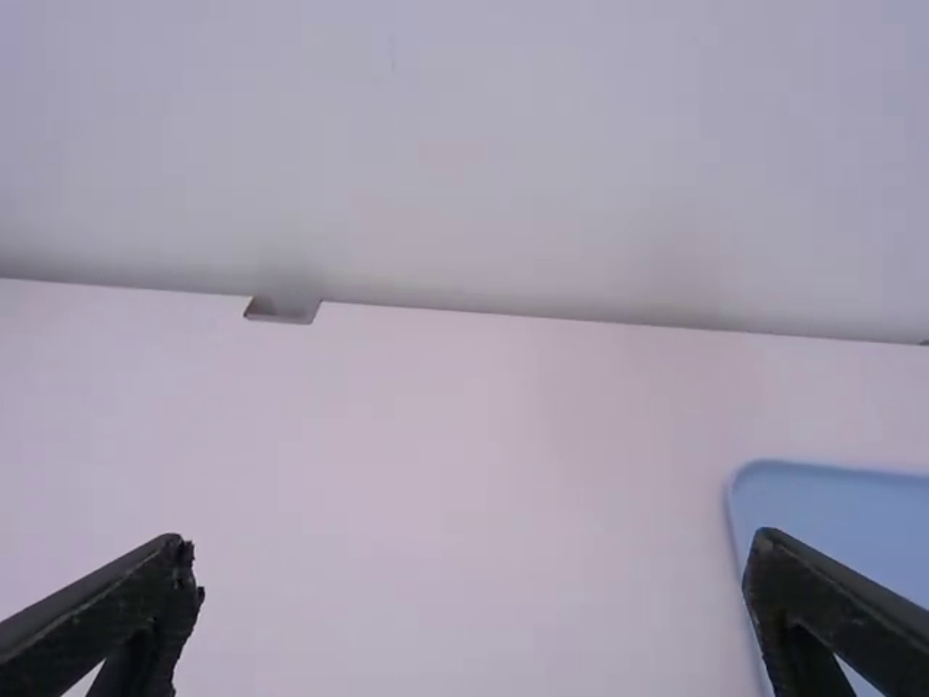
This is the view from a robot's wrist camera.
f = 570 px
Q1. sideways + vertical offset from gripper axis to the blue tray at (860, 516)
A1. The gripper should go 248 mm to the right and 175 mm down.

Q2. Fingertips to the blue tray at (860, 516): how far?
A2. I'd put it at 367 mm.

